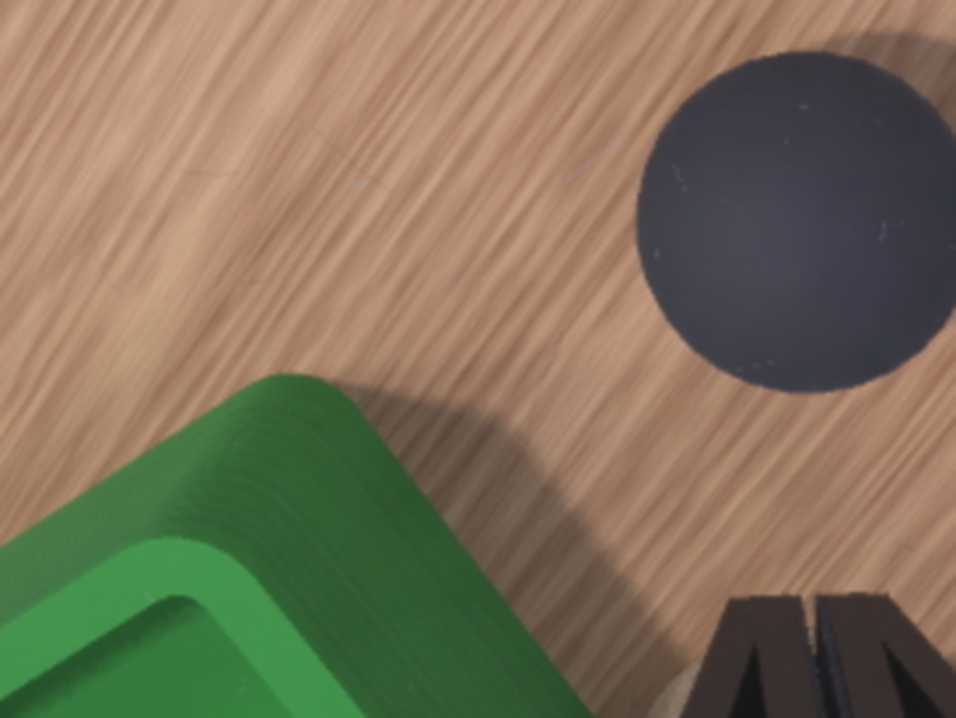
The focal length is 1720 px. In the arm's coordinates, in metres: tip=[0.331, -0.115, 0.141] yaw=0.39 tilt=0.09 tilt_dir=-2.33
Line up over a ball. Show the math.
Ball: pixel (807, 222)
Where the gripper would land: (796, 283)
Gap right in the picture ≈ 0.002 m
Gap up in the picture ≈ 0.007 m
Picture right, in the arm's axes = (cos(yaw), sin(yaw)) = (cos(0.39), sin(0.39)) = (0.925, 0.380)
Picture up, in the arm's axes = (-sin(yaw), cos(yaw)) = (-0.380, 0.925)
Move = gap right * picture right + gap up * picture up = 0.002 * (0.925, 0.380) + 0.007 * (-0.380, 0.925) = (-0.001, 0.007) m
New position = tip + move = (0.331, -0.115) + (-0.001, 0.007) = (0.330, -0.108) m
Length of the move = sqrt((-0.001)^2 + 0.007^2) = 0.007 m
Lined up to begin with (within 0.02 m)? 0.007 < 0.02, so yes
